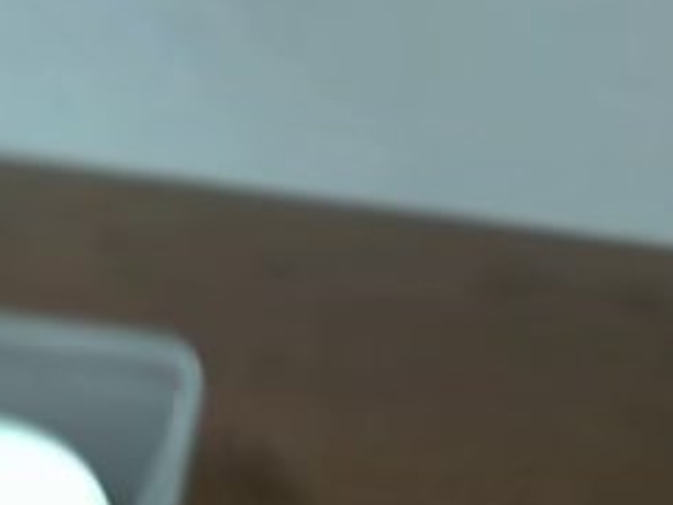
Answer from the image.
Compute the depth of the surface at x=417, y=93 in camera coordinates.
0.578 metres

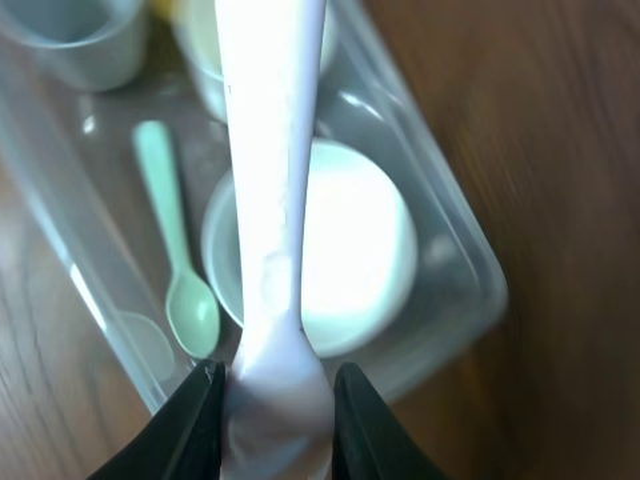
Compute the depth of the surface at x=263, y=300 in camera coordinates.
0.092 metres

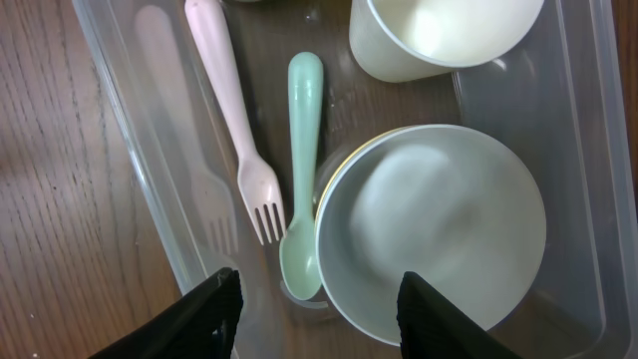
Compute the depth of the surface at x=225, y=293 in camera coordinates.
0.092 metres

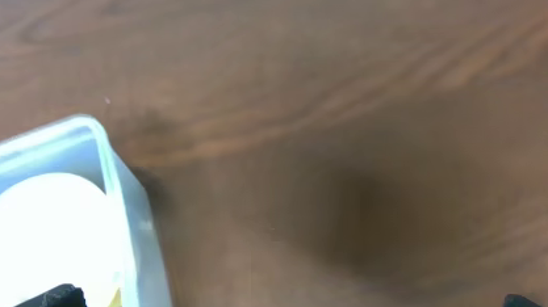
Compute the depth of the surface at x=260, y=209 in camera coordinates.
0.354 metres

